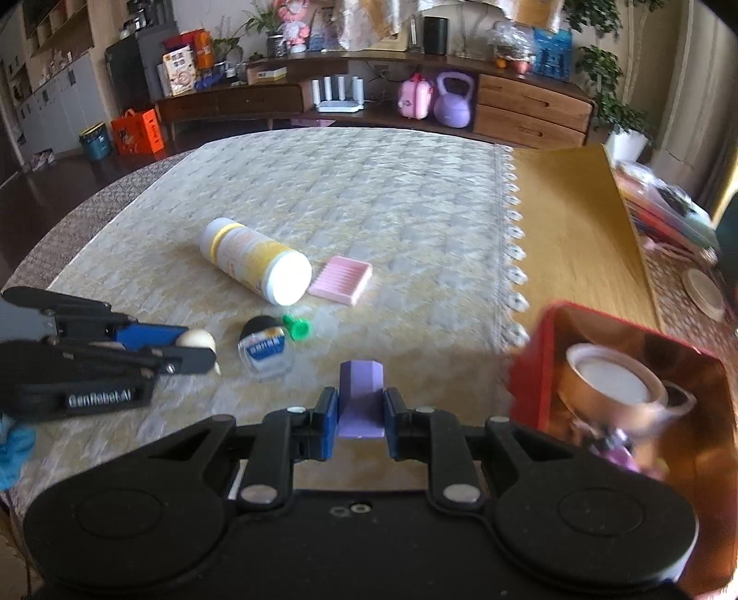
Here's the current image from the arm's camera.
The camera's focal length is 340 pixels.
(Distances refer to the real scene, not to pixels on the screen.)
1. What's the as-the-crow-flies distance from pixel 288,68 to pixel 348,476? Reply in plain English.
Roughly 1923 mm.
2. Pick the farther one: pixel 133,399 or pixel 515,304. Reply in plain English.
Looks like pixel 515,304.
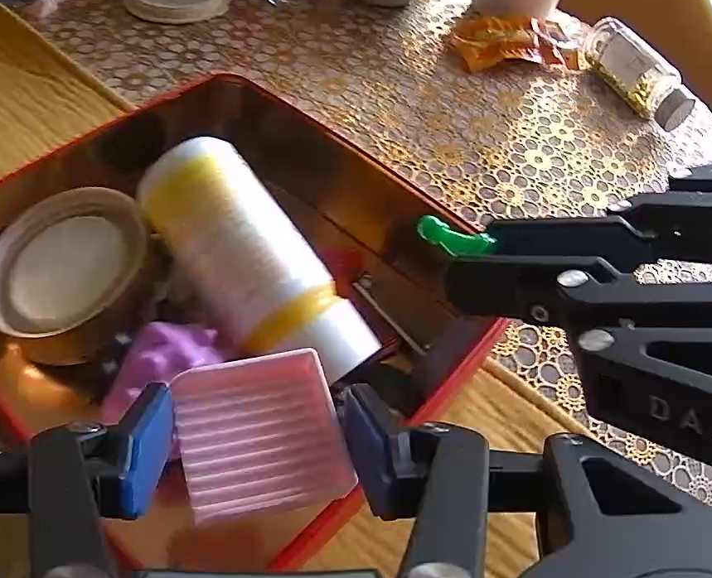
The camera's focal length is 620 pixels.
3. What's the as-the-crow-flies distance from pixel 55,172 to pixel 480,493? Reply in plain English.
Roughly 228 mm.
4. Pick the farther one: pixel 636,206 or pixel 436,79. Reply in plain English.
Looks like pixel 436,79.
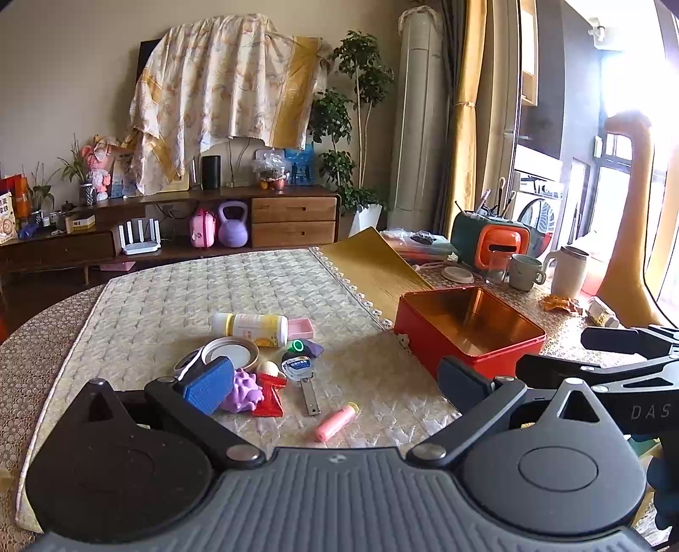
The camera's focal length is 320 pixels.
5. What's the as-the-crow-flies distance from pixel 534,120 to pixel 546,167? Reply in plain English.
Roughly 544 mm.
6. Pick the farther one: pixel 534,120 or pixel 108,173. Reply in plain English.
Looks like pixel 534,120.
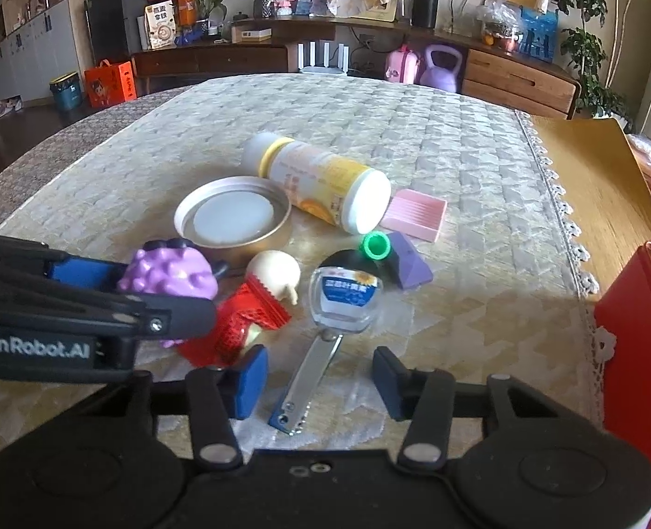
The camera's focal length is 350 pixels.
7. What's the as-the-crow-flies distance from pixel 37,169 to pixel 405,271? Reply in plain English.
Roughly 476 mm.
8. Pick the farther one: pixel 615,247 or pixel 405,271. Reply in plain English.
Looks like pixel 615,247.
